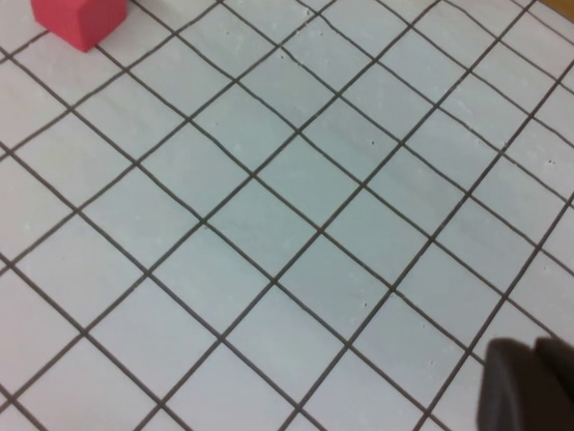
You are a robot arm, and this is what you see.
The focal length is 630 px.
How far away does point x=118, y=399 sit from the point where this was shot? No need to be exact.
0.28 m, roughly.
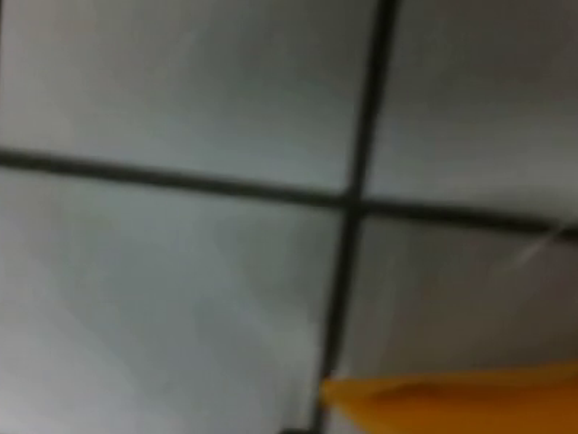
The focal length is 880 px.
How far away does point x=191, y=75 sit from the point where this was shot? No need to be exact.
0.13 m, roughly.
